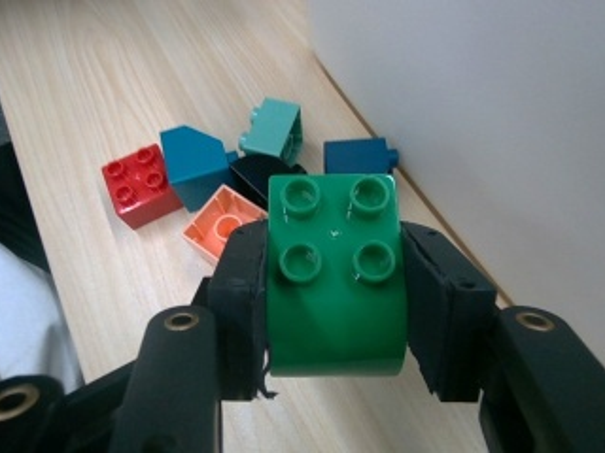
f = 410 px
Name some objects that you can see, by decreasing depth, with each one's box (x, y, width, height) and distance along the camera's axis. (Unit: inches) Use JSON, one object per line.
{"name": "red toy block", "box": [102, 143, 81, 85], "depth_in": 8.0}
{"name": "red toy block", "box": [183, 185, 84, 81], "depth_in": 7.8}
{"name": "blue toy block", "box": [161, 126, 77, 85], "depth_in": 7.6}
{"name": "blue toy block", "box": [323, 138, 76, 36], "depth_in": 7.4}

